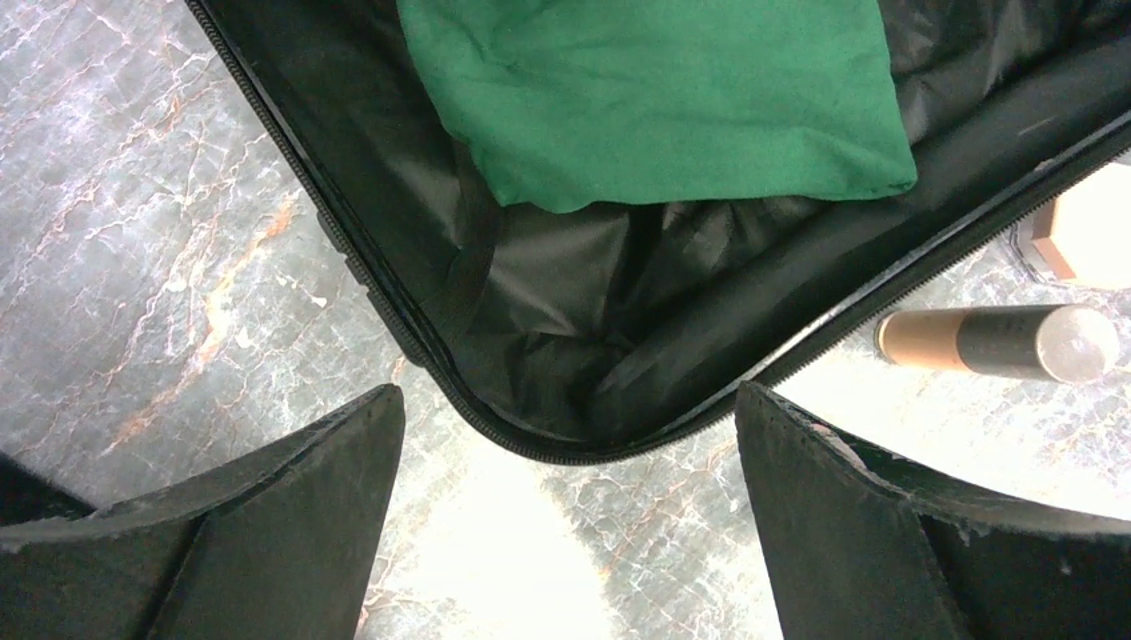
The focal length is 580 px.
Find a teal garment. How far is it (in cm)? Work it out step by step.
Pixel: (614, 100)
Edge pixels: (435, 106), (896, 106)
Apparent size = 896 - 435 = 461 px
Actual size ≈ 20.5 cm
Distance = focal length * actual size / apparent size = 580 * 20.5 / 461 = 25.8 cm
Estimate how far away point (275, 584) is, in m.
0.086
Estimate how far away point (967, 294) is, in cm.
32.4
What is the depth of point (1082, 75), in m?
0.239
